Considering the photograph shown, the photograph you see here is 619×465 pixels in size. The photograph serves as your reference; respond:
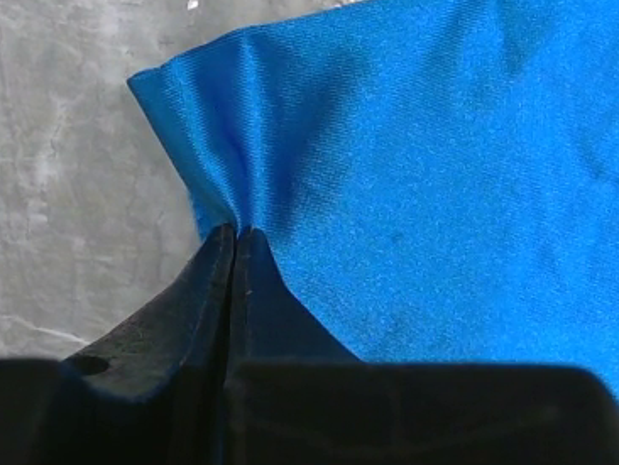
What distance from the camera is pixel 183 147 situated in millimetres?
150

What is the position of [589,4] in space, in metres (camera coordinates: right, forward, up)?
(0.064, 0.152, 0.052)

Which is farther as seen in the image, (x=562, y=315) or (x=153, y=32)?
(x=562, y=315)

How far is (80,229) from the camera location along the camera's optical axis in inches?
6.16

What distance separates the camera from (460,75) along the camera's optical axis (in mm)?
154

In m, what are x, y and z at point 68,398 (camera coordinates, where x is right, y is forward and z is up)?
(-0.013, 0.036, -0.009)

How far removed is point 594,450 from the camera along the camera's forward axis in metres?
0.03

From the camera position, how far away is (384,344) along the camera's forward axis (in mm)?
171

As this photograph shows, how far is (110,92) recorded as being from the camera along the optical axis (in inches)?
5.82

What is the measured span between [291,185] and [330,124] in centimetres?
1.7

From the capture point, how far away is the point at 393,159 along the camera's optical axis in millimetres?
158

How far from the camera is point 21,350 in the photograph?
0.16m

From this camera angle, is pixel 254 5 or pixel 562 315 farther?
pixel 562 315

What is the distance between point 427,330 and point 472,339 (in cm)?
1.2

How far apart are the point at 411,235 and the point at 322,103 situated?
3.9 centimetres

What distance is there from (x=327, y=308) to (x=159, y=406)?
0.12 meters

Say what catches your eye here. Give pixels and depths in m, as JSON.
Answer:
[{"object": "napkin", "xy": [484, 132], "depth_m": 0.158}]
